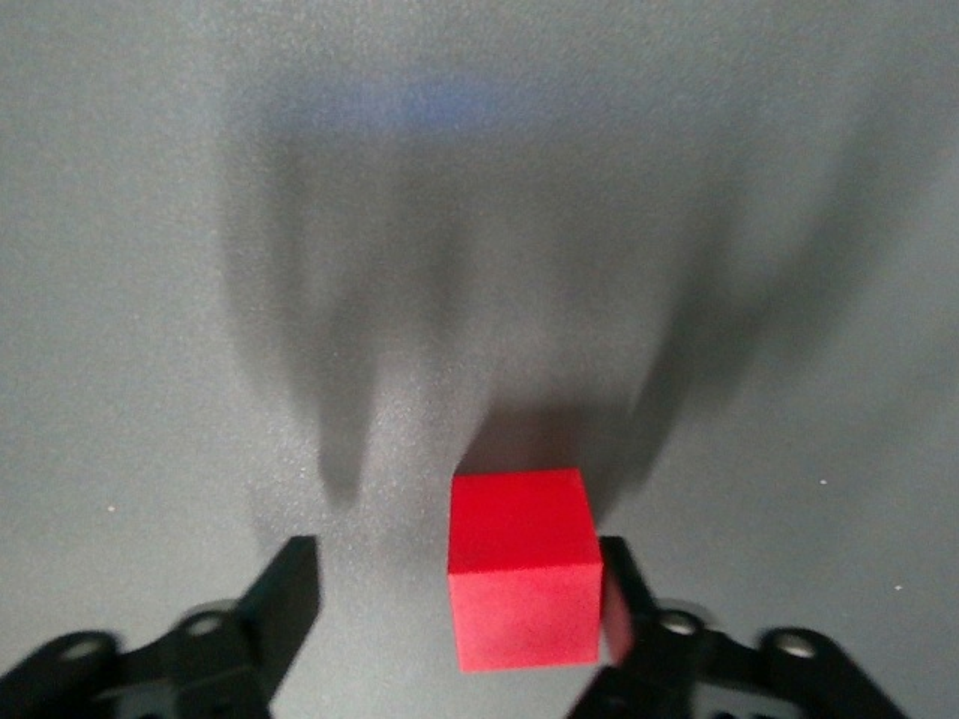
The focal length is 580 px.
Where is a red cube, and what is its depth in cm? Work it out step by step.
Position in the image: (520, 577)
Edge pixels: (520, 472), (530, 667)
Apparent size = sqrt((530 - 520)^2 + (667 - 472)^2) = 195 px
Actual size: about 4.6 cm
Distance from the camera = focal length * actual size / apparent size = 580 * 4.6 / 195 = 13.7 cm
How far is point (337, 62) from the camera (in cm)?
11.1
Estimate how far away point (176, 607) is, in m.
0.178
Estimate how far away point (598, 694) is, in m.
0.084
